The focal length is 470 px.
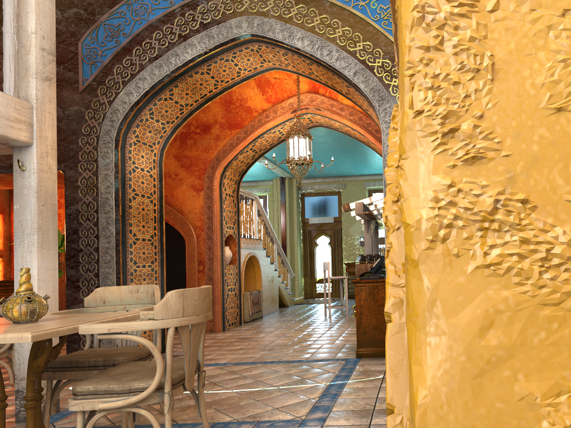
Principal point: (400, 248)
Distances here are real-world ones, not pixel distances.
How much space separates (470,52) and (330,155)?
13.8 metres

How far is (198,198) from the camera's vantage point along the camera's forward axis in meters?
9.65

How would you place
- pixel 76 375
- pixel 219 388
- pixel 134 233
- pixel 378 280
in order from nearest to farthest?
pixel 76 375
pixel 219 388
pixel 378 280
pixel 134 233

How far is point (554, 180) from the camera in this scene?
447mm

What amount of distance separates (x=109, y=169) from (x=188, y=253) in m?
3.47

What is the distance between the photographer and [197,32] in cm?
644

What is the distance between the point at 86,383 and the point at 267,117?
774cm

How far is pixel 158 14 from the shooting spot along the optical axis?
646 centimetres

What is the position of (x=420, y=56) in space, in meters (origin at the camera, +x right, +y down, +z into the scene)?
(0.02, -0.18, 0.45)

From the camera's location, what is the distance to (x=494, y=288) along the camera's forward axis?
45cm

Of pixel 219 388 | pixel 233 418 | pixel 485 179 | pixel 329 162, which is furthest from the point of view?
pixel 329 162

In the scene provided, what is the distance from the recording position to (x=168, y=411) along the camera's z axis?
2707 mm

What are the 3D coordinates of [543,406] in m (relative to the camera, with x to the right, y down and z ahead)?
(0.14, 0.15, 0.44)

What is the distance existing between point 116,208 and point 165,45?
229cm

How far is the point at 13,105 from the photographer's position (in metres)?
4.08

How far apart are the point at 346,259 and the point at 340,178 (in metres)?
3.00

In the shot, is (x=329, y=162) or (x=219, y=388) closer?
(x=219, y=388)

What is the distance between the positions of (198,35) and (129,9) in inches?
43.7

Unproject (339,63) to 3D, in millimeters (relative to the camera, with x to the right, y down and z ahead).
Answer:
(-831, -2425, 6231)

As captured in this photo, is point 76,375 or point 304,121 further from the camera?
point 304,121

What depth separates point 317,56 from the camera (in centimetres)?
626

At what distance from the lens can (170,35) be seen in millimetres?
6440

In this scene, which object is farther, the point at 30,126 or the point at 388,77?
the point at 388,77
